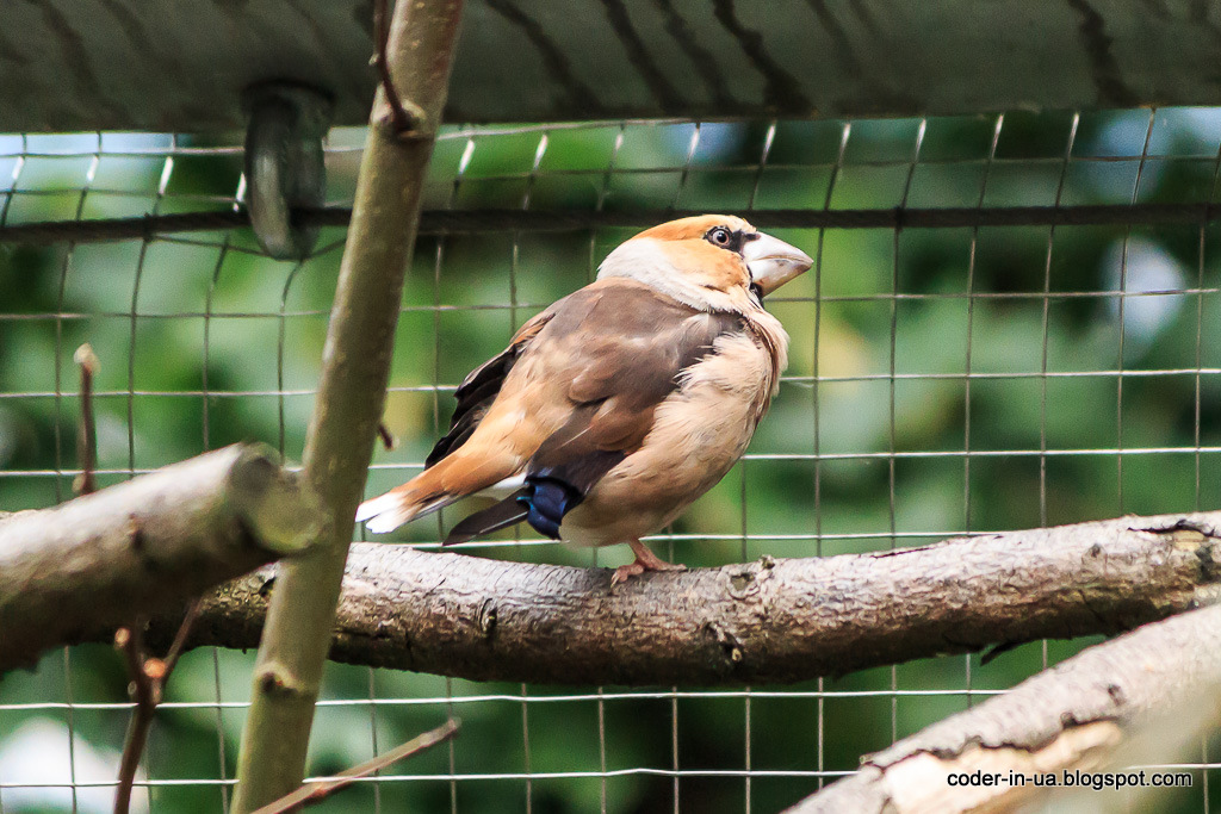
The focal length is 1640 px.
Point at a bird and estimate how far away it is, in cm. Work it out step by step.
Position in the image: (617, 395)
Opposite edges: (371, 529), (797, 248)
Apparent span = √((797 − 371)² + (529 − 248)²) = 510 px
Physical span ≈ 15.5 cm
Distance from the camera = focal length × physical span ÷ apparent span = 1640 × 15.5 ÷ 510 = 49.8 cm
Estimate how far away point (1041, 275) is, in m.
0.707
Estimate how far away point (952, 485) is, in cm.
68.8
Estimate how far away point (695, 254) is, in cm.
55.8
